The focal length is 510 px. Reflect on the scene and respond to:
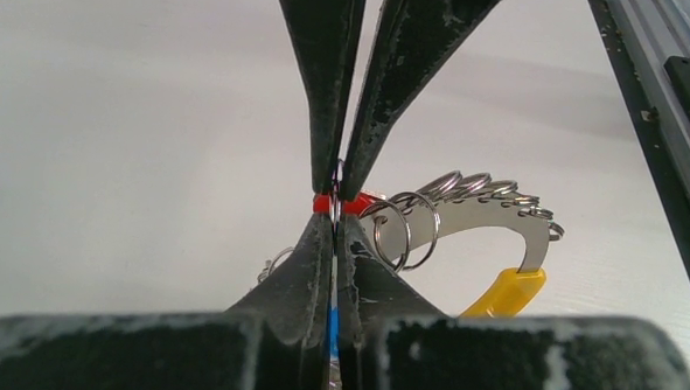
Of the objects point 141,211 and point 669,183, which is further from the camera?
point 669,183

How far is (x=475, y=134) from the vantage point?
39.5cm

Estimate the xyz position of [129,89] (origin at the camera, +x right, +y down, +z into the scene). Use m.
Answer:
(-0.172, -0.084, 0.394)

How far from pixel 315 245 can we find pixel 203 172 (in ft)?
0.79

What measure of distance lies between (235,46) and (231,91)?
0.07 m

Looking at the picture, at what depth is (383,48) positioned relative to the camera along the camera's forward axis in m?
0.10

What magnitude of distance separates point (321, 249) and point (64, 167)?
0.933ft

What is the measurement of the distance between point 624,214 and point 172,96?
0.34 m

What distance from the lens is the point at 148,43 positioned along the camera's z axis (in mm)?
439

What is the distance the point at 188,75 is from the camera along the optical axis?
41.2 cm

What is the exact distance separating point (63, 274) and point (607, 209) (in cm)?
34.7

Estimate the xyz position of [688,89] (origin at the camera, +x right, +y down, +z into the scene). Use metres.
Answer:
(0.306, -0.094, 0.442)

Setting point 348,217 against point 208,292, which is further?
point 208,292

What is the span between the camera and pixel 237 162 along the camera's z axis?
1.146 feet

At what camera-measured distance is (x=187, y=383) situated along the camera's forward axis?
0.104 feet

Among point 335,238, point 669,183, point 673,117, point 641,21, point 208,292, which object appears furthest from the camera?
point 641,21

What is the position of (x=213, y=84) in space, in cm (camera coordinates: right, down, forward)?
(-10.8, -9.0, 40.7)

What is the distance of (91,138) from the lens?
0.35 metres

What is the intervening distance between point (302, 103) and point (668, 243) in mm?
278

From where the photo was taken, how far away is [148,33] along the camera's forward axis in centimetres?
45.1

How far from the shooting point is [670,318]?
0.965 feet

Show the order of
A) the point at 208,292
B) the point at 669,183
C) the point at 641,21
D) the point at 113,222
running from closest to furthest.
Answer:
the point at 208,292 → the point at 113,222 → the point at 669,183 → the point at 641,21

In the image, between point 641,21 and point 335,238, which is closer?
point 335,238
